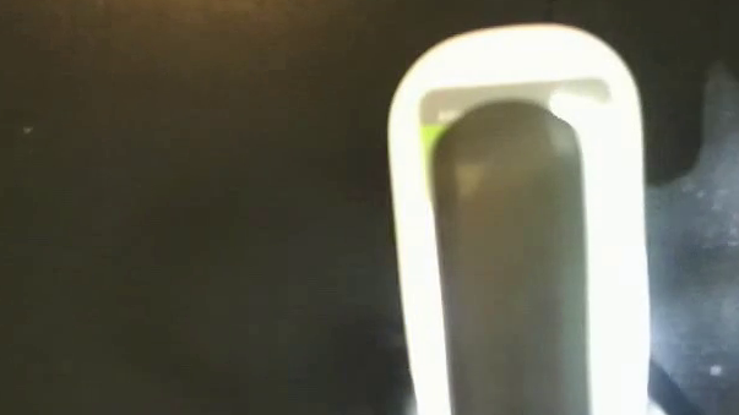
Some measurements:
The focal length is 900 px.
Check if point [670, 315] is closer to camera than the brush @ [520, 333]. Return a boolean. Answer: false
Could you check if point [734, 318] is closer to the camera than 10 centimeters? Return a boolean. Answer: false
Need depth of point [528, 97] from the camera. (in cm) Tell me briefly. Answer: From the lens, point [528, 97] is about 12.7 centimeters away.
Give me the range from the camera to point [196, 163]. (in cm) Tell me briefly. Answer: Point [196, 163] sits 18.3 centimeters from the camera.
